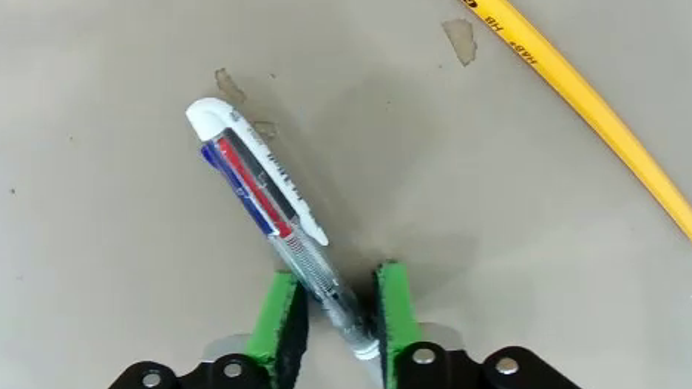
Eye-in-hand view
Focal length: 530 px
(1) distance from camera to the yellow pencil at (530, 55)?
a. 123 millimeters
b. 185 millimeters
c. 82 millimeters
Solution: a.
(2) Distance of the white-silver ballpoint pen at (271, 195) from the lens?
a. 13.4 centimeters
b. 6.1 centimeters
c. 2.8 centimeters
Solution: a.
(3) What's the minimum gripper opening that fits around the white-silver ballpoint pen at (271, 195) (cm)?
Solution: 1.3 centimeters
